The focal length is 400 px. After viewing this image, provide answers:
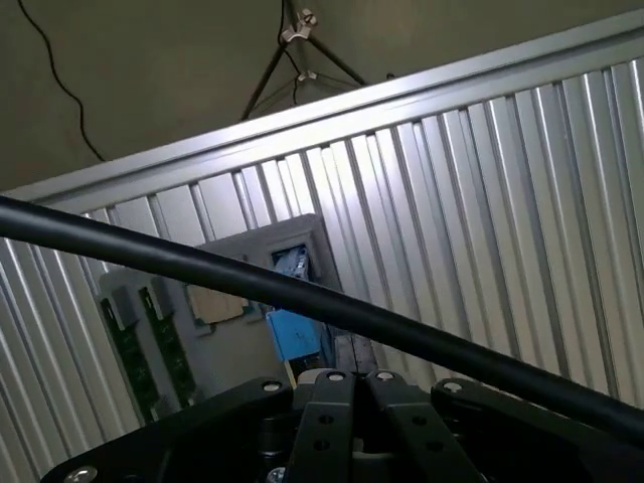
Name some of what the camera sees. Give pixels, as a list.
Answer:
- black cable [303, 295]

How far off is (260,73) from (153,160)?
2.944 ft

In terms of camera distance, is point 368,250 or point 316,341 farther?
point 368,250

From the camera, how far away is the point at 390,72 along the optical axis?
1.134 metres

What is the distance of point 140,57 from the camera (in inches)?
45.06

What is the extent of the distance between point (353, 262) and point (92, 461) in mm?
288

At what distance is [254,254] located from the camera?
34.2 cm

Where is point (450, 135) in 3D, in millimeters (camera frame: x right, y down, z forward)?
(110, -94, 336)

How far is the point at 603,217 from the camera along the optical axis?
13.47 inches

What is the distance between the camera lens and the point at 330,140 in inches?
13.34

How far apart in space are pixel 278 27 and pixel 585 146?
101.8 cm

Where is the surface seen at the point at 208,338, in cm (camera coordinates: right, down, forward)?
(-10.2, 8.4, 35.7)

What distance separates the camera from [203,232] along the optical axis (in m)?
0.351

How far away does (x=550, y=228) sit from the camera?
0.344m

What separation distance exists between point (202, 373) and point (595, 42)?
17.45 inches

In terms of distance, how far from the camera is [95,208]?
1.149ft

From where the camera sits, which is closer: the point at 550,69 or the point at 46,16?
the point at 550,69

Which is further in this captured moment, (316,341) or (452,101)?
(452,101)
